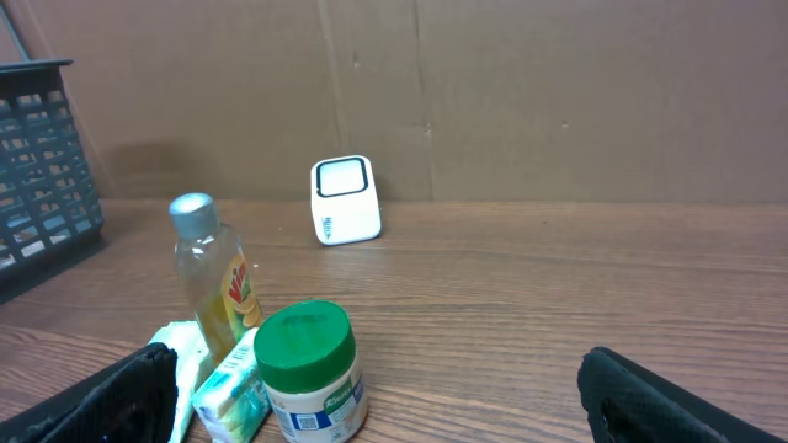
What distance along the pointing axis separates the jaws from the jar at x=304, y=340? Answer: around 134 millimetres
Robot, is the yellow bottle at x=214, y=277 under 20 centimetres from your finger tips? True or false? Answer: false
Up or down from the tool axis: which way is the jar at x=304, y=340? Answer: down
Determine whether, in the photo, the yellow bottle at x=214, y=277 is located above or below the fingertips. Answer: above
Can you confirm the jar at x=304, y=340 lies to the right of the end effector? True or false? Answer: false
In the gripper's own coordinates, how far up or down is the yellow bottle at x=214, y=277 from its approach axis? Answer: down 97 millimetres
